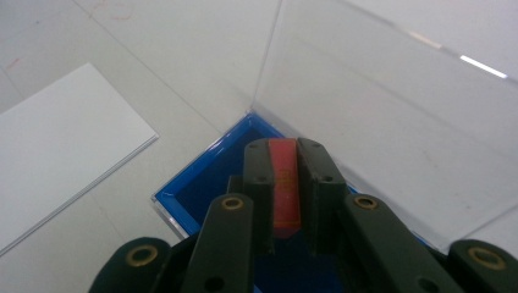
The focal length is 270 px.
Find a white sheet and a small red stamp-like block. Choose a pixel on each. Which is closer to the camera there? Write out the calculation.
White sheet: pixel (75, 131), depth ≈ 19.6 cm
Small red stamp-like block: pixel (282, 145), depth ≈ 11.2 cm
Depths: 11.2 < 19.6
Answer: small red stamp-like block
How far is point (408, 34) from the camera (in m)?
0.236
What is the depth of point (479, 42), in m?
0.230
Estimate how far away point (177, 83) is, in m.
0.217
